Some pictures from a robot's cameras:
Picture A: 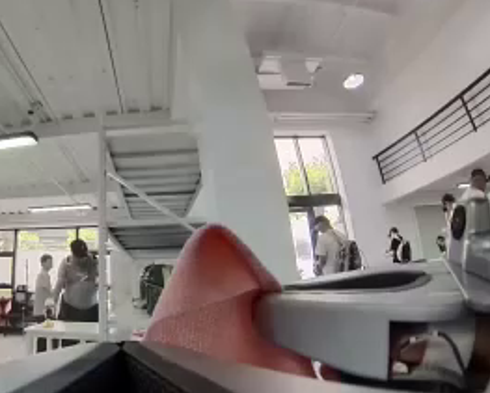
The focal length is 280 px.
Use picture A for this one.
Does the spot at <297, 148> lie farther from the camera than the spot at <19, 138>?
yep
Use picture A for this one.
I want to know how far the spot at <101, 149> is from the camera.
roughly 1.12 metres
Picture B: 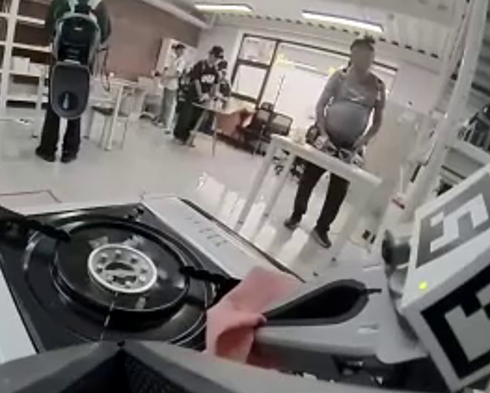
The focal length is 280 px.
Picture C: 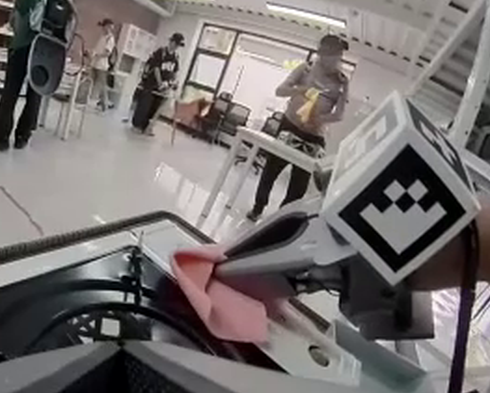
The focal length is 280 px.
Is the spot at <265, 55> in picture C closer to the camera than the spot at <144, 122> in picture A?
nope
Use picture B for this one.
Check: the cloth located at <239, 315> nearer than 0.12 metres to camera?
nope
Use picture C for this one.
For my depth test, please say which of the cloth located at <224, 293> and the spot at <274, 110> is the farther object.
the spot at <274, 110>
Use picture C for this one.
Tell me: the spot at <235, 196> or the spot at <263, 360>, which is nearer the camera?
the spot at <263, 360>
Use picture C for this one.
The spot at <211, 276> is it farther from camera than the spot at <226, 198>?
nope
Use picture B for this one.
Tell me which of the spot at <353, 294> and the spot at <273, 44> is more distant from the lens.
the spot at <273, 44>
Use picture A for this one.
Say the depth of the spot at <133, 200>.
roughly 2.14 metres
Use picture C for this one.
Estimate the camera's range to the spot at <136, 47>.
roughly 4.98 metres
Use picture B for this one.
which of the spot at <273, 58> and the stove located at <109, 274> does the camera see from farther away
the spot at <273, 58>
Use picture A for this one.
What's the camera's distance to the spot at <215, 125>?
roughly 1.06 metres
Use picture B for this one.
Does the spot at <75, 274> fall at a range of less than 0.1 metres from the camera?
nope
